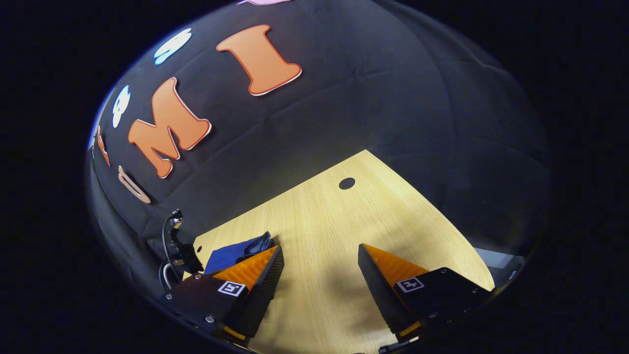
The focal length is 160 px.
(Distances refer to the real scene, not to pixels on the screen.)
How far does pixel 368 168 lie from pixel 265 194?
41.2cm

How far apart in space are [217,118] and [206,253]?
699 millimetres

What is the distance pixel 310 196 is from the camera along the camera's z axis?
514 millimetres

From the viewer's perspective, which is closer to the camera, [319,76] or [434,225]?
[434,225]

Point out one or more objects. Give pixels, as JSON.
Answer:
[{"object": "jeans", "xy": [236, 250]}]

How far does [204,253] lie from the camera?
0.571m

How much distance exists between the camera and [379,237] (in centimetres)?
29.7

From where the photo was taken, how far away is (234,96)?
34.9cm

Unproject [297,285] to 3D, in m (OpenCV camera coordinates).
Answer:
(-0.042, 0.272, 0.285)

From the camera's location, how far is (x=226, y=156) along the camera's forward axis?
0.472 m

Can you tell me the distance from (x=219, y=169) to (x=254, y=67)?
1.344ft

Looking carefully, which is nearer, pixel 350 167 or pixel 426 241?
pixel 426 241

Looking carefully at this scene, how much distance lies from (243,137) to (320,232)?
39.5 centimetres

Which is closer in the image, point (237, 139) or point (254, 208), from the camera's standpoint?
point (237, 139)

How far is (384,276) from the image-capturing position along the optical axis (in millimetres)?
82

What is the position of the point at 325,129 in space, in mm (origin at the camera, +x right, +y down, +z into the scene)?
(34, -193, 497)

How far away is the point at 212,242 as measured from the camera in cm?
61.5

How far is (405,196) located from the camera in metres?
0.338
